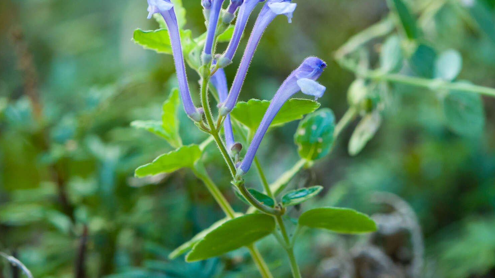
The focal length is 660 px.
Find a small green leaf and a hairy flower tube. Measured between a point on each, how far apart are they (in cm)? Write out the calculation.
Small green leaf: at (282, 116), depth ≈ 10.7 cm
Hairy flower tube: at (174, 33), depth ≈ 10.1 cm
Difference across the image ≈ 2.1 cm
Depth difference = 10.7 - 10.1 = 0.6 cm
Straight-line distance = √(difference across the image² + depth difference²) = √(2.1² + 0.6²) = 2.2 cm
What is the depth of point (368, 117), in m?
0.14
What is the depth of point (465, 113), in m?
0.14
